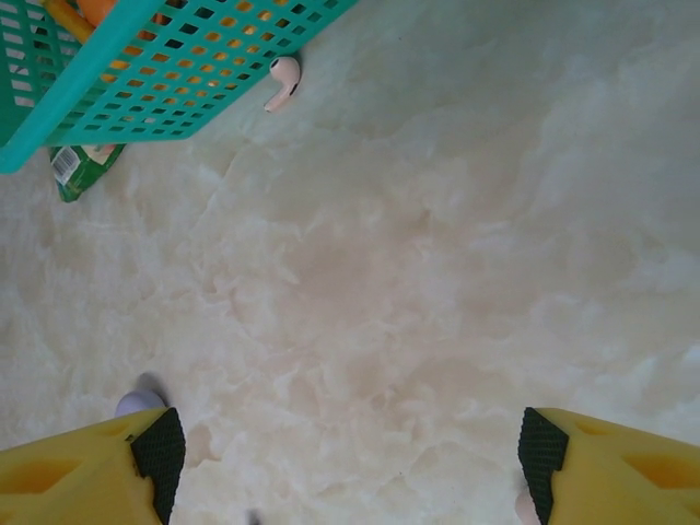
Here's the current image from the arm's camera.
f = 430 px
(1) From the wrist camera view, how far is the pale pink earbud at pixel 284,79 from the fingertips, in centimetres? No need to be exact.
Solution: 21
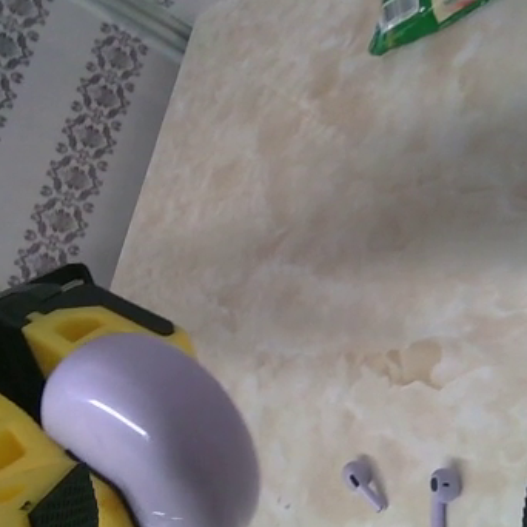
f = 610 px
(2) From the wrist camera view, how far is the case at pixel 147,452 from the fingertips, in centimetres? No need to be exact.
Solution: 3
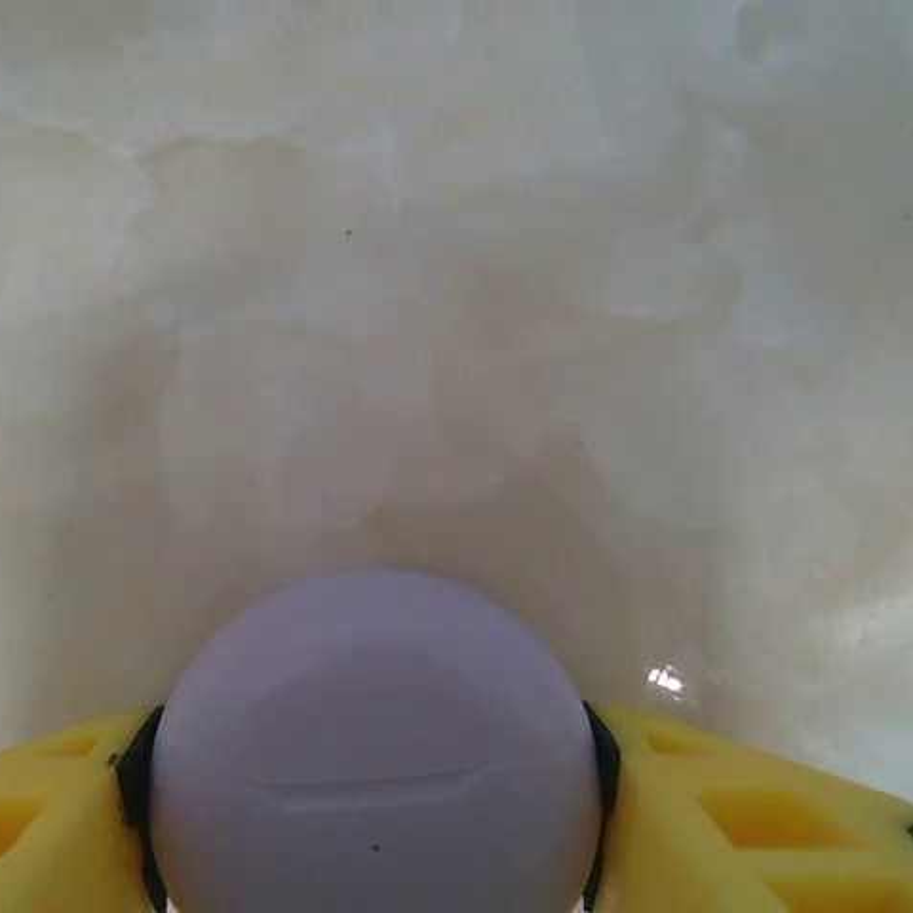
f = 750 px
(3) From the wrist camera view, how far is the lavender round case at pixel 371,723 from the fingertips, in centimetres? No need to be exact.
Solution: 2
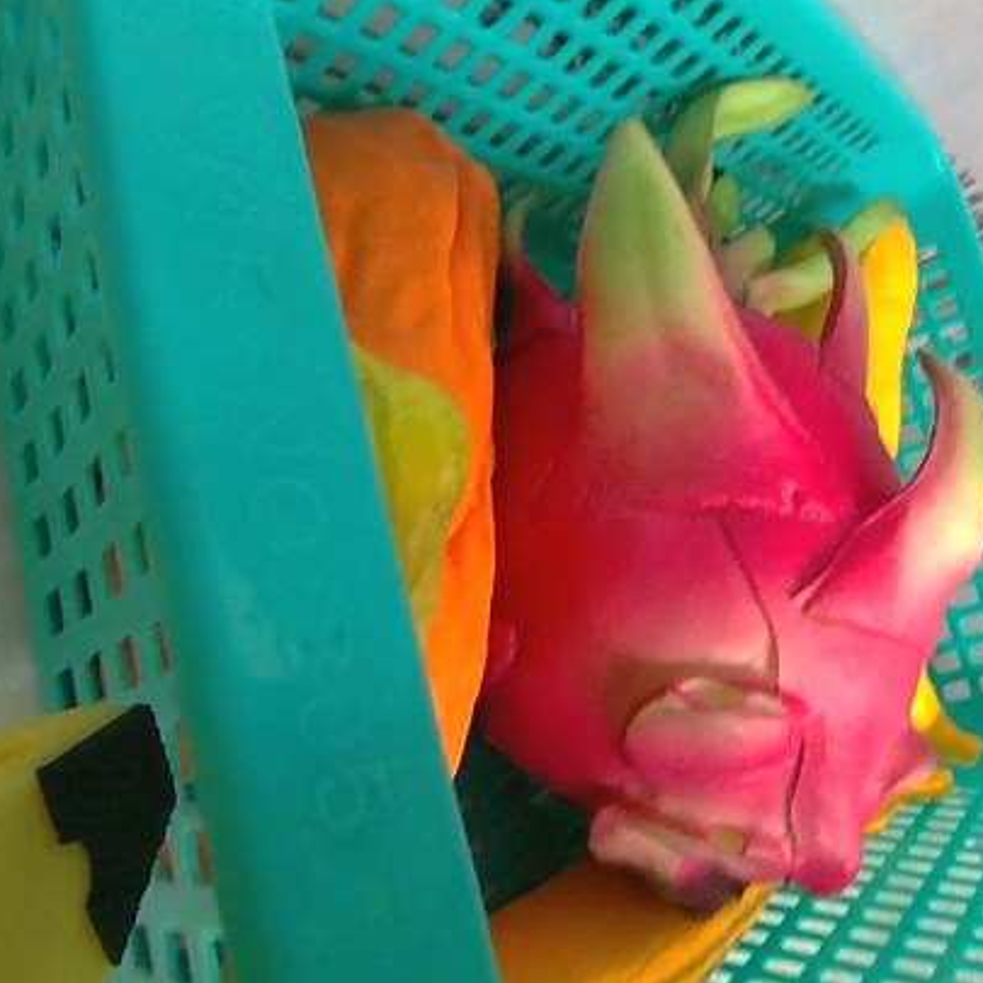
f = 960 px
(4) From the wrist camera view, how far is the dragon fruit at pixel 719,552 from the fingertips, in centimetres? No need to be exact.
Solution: 7
